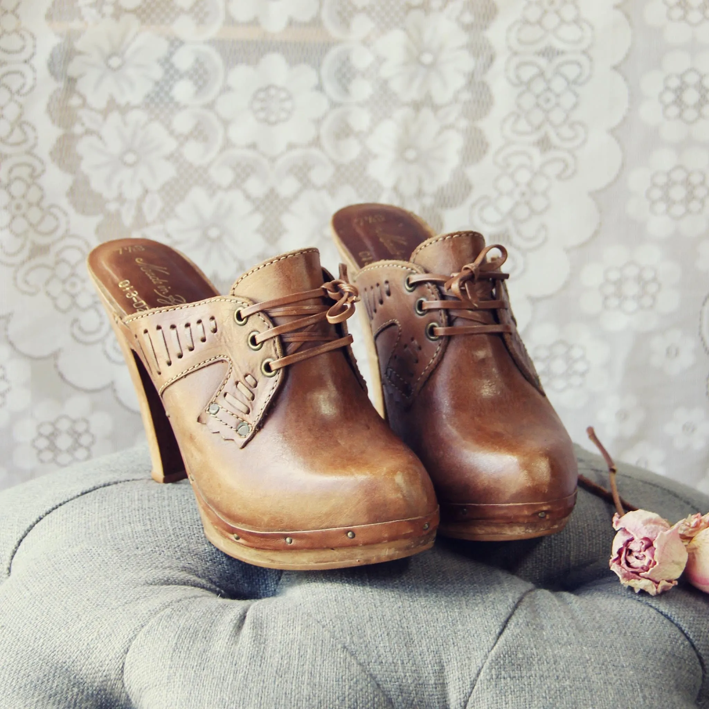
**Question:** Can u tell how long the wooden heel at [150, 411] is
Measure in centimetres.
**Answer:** 11

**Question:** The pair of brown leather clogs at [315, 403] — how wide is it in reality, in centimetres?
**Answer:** 20

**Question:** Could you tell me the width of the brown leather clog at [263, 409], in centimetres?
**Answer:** 11

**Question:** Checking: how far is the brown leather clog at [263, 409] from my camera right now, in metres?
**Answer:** 0.47

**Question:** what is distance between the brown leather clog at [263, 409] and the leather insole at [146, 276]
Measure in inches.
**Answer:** 6

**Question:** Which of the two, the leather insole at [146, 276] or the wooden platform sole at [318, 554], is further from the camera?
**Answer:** leather insole

